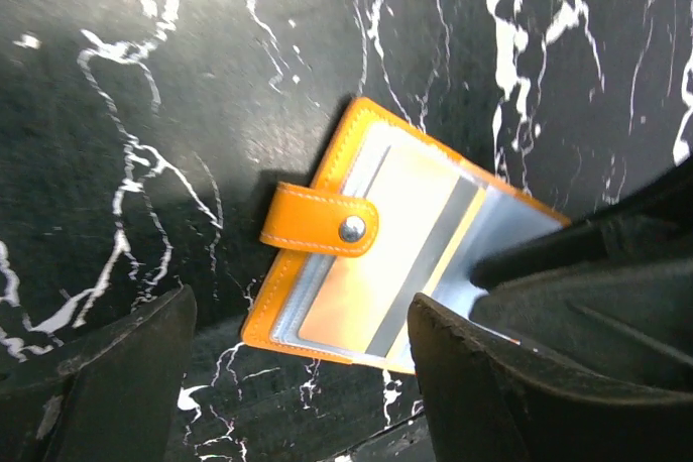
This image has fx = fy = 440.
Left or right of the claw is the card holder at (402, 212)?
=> right
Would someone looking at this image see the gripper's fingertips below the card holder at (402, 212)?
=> yes
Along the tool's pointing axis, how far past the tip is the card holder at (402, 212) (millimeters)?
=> about 39 mm
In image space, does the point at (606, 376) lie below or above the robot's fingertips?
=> below
